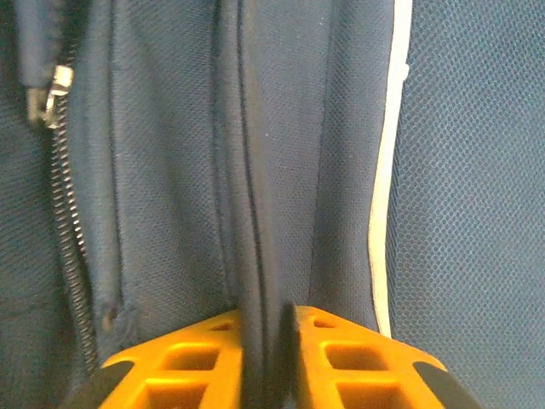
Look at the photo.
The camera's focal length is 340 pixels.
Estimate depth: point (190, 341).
It's about 7.2cm away.
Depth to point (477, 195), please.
10.1cm or so.
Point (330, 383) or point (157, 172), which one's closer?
It looks like point (330, 383) is nearer.
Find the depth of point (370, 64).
Roughly 9.3cm from the viewpoint.
